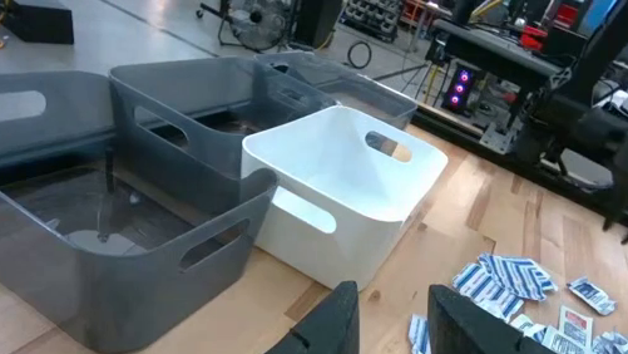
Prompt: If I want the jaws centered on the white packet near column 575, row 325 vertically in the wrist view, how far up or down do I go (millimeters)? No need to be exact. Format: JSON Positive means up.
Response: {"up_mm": -170}

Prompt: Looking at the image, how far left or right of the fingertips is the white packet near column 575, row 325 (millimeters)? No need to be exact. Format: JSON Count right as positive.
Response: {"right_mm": 202}

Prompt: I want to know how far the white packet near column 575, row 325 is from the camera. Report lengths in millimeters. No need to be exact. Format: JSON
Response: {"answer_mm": 400}

